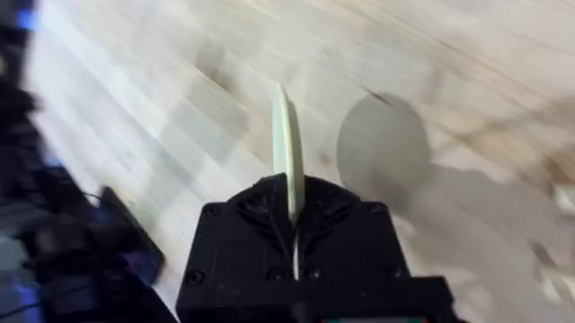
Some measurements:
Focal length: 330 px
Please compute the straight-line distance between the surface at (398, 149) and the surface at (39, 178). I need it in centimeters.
They're about 288.1 cm apart.

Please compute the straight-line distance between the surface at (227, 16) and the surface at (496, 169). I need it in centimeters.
They're about 34.2 cm apart.

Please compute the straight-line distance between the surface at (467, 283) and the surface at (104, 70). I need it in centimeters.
They're about 63.1 cm apart.

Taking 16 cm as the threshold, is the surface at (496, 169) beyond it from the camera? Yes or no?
Yes

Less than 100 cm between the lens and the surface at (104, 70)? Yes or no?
Yes

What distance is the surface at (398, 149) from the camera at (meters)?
I'd say 0.306 m.

